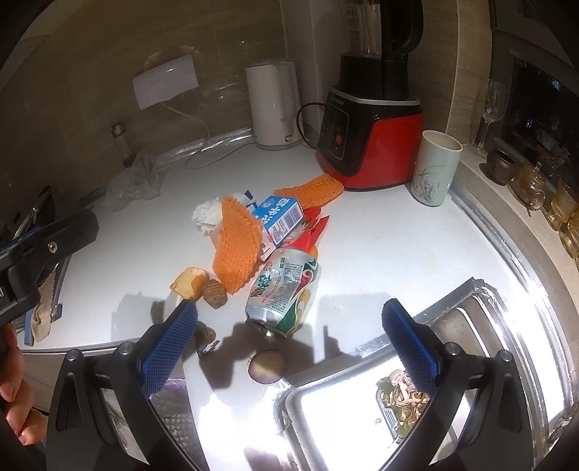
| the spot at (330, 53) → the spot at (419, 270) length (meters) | 0.513 |
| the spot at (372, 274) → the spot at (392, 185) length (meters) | 0.232 |
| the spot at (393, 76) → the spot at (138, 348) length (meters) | 0.452 |
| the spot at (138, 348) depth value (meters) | 0.064 |
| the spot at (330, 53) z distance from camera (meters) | 0.392 |
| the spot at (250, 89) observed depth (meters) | 0.488 |
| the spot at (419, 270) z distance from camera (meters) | 0.306 |
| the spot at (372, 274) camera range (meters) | 0.315 |
